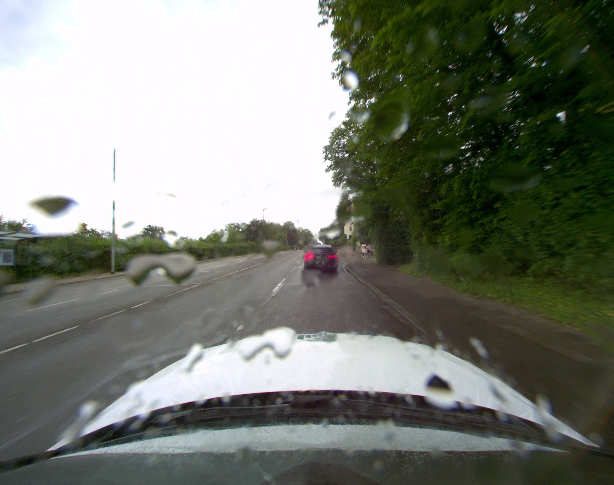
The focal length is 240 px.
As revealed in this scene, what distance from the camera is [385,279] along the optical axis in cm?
940

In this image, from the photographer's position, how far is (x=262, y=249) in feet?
192

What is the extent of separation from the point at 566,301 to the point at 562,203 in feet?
5.46

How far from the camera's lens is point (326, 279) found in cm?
1236

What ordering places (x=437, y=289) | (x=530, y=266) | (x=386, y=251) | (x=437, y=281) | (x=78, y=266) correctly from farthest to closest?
1. (x=78, y=266)
2. (x=386, y=251)
3. (x=437, y=281)
4. (x=437, y=289)
5. (x=530, y=266)

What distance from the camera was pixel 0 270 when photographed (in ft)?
44.4

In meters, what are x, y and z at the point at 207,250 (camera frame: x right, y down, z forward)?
(-14.22, 1.15, 35.52)

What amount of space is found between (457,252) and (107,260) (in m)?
23.9

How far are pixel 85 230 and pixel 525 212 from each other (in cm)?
9230

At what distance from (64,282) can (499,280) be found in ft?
67.5

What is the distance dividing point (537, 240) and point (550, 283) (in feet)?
3.27

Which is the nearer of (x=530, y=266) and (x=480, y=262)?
(x=530, y=266)

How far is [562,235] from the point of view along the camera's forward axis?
365cm

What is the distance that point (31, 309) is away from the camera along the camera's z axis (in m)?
7.33

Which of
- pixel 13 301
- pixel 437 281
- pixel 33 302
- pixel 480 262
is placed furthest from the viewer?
pixel 13 301

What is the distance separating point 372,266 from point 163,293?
34.8 ft

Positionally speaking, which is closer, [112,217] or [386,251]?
[386,251]

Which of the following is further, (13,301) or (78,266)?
(78,266)

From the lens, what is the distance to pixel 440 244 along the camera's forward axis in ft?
25.6

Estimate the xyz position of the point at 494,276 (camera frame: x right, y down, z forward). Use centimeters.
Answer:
(447, 81, 572)

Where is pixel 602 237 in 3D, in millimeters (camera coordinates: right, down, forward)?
(3867, -70, 3092)

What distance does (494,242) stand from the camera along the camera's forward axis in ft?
19.3

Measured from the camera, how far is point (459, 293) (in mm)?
6184
